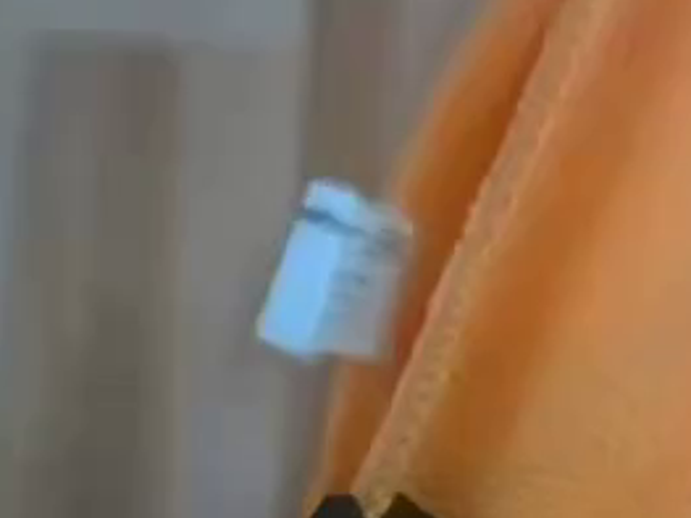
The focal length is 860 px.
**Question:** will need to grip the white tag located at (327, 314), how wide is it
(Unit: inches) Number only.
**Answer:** 0.7

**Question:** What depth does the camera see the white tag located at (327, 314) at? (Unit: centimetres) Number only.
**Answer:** 12.2

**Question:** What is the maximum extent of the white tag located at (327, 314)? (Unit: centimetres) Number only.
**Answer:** 2.4

